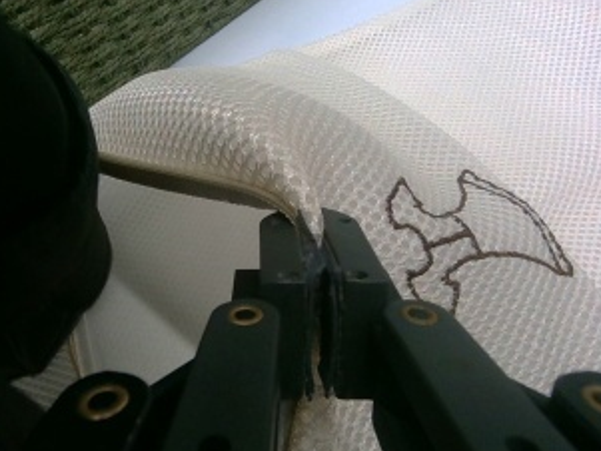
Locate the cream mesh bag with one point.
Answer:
(486, 132)

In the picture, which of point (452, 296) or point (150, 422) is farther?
point (452, 296)

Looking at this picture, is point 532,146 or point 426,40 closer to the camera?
point 532,146

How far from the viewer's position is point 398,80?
0.298 meters

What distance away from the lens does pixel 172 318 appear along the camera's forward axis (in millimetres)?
214

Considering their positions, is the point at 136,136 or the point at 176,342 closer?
the point at 136,136

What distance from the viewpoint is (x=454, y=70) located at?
30.1 centimetres

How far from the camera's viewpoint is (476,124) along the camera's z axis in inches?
11.04

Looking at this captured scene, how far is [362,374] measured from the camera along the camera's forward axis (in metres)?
0.082

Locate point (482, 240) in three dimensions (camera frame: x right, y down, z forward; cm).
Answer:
(7.9, 0.7, 19.6)

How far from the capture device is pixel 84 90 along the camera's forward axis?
0.281 meters

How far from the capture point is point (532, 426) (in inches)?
2.08

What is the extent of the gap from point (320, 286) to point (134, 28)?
270mm

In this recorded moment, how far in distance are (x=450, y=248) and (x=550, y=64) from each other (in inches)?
7.47

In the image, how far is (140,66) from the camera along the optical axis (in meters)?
0.304

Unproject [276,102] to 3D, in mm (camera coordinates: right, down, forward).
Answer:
(-9, -46, 163)

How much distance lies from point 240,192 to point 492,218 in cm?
13.2

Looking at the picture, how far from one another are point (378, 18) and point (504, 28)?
8.5 centimetres
